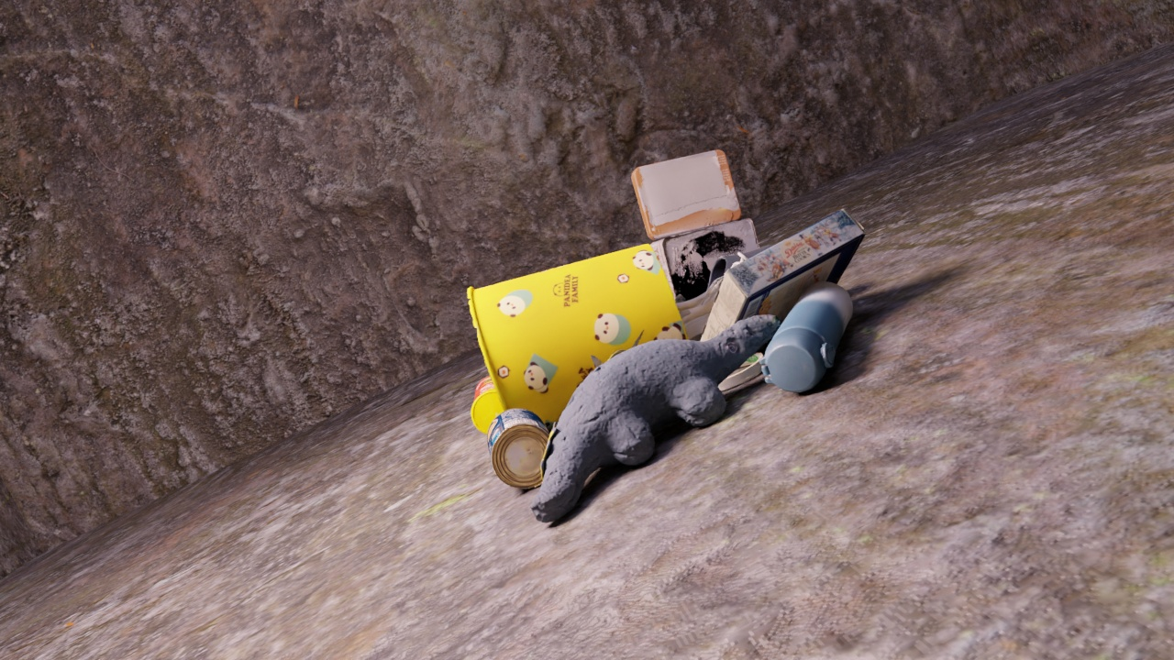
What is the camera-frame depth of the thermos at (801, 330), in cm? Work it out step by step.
Opposite edges: (842, 286), (779, 388)
Real span across the view ≈ 12.8 cm
Span in the image = √((842 - 779)² + (388 - 286)²) = 120 px
Focal length ≈ 840 px
Distance = focal length · real span / span in the image = 840 · 12.8 / 120 = 89.6 cm
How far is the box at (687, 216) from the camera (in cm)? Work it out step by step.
Opposite edges: (651, 163), (703, 292)
Real span across the view ≈ 24.3 cm
Span in the image = √((703 - 651)² + (292 - 163)²) = 139 px
Distance = focal length · real span / span in the image = 840 · 24.3 / 139 = 146.8 cm
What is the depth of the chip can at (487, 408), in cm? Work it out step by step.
Opposite edges: (486, 376), (486, 433)
Real span across the view ≈ 9.4 cm
Span in the image = 433 - 376 = 57 px
Distance = focal length · real span / span in the image = 840 · 9.4 / 57 = 138.5 cm
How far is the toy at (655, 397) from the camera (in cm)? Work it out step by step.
Opposite edges: (543, 471), (780, 322)
Real span across the view ≈ 29.6 cm
Span in the image = √((780 - 543)² + (471 - 322)²) = 280 px
Distance = focal length · real span / span in the image = 840 · 29.6 / 280 = 88.8 cm
